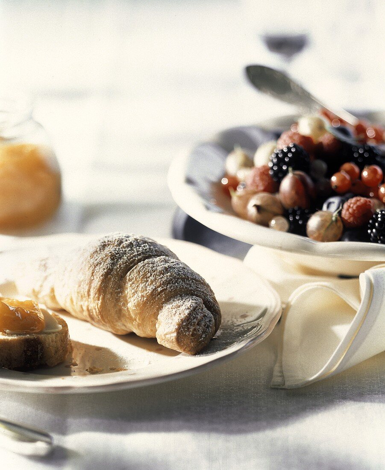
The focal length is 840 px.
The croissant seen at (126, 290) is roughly 0.060 m across.
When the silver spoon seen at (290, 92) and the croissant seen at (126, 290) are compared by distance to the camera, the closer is the croissant.
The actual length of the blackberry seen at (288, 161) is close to 0.030 m.
